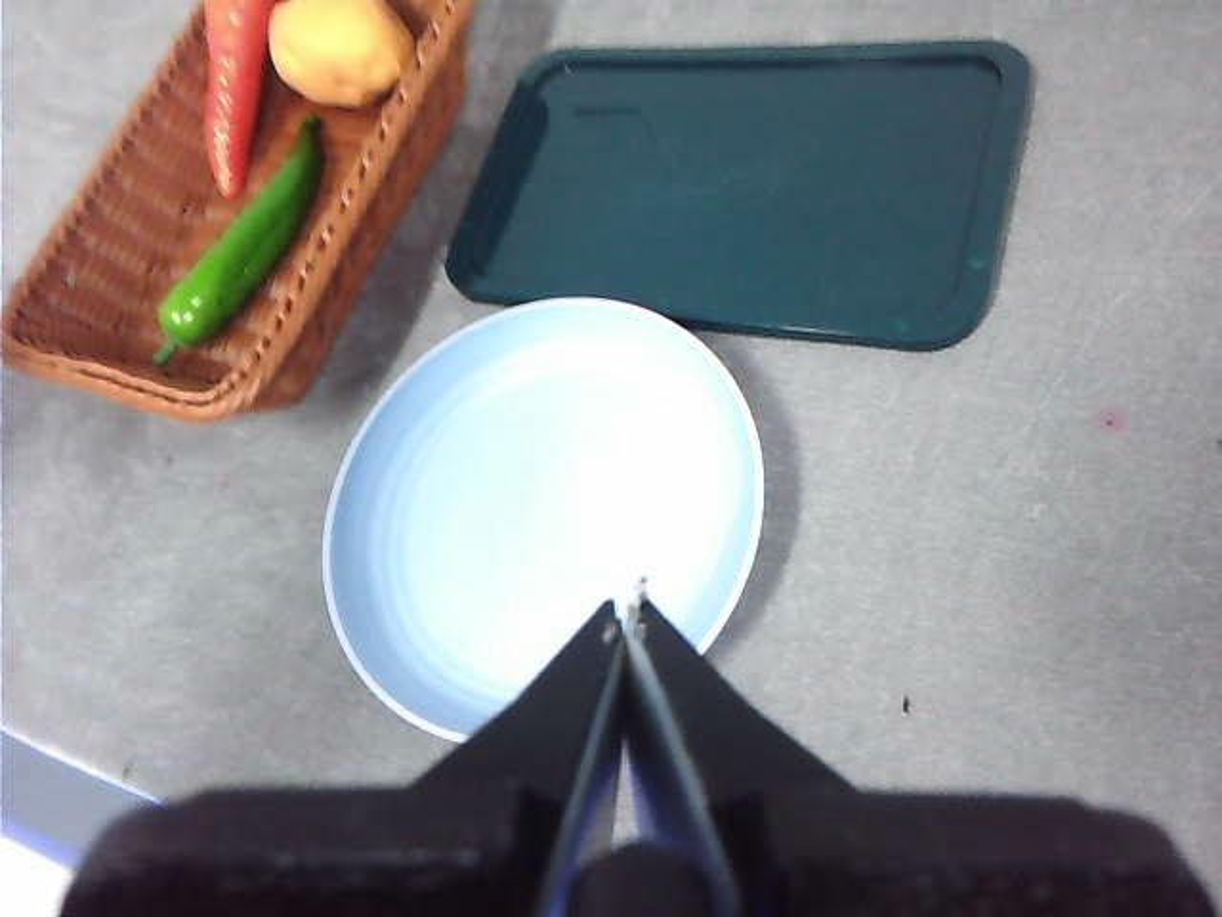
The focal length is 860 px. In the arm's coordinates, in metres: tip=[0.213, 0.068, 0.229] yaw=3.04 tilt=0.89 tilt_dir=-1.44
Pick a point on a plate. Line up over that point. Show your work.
Plate: at (543, 507)
Going straight down, the gripper lands at: (788, 814)
Gap right in the image: about -0.099 m
Gap up in the image: about 0.130 m
Image right, in the arm's axes = (cos(yaw), sin(yaw)) = (cos(3.04), sin(3.04)) = (-0.995, 0.101)
Image up, in the arm's axes = (-sin(yaw), cos(yaw)) = (-0.101, -0.995)
Move = gap right * image right + gap up * image up = -0.099 * (-0.995, 0.101) + 0.130 * (-0.101, -0.995) = (0.085, -0.139) m
Goal = tip + move = (0.213, 0.068) + (0.085, -0.139) = (0.298, -0.071) m
Distance to move = sqrt(0.085^2 + (-0.139)^2) = 0.163 m
Lined up to begin with (within 0.02 m)? 0.163 >= 0.02, so no
